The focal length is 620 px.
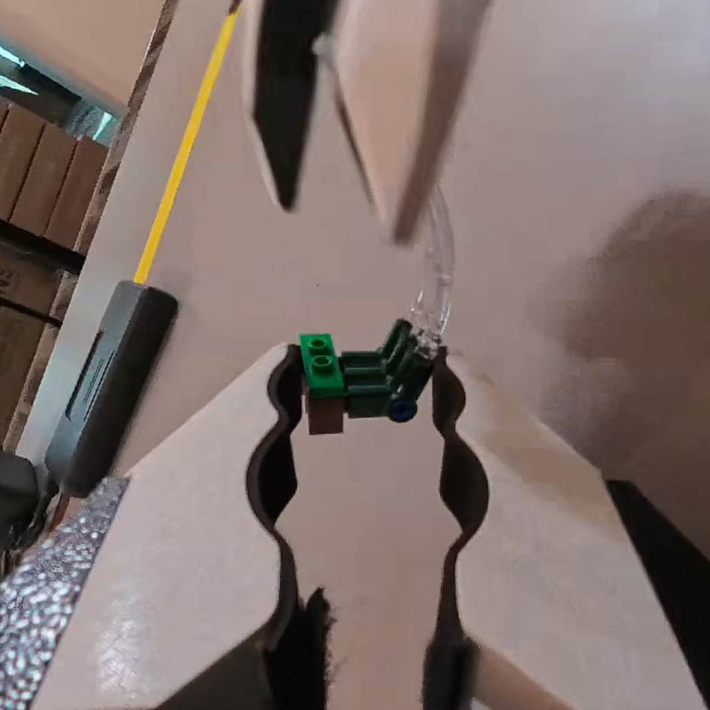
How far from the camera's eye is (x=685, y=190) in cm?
15.3

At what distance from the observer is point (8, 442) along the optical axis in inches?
135.33

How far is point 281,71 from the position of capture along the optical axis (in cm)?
14.4

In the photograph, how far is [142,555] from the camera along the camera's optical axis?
0.079m

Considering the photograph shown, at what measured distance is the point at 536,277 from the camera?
177 mm

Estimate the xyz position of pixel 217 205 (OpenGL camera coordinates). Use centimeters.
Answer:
(-8.1, 8.5, -38.2)

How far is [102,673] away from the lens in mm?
64

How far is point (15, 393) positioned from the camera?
3.564 meters

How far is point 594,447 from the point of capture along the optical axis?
144mm

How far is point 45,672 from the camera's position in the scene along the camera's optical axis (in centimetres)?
6.4
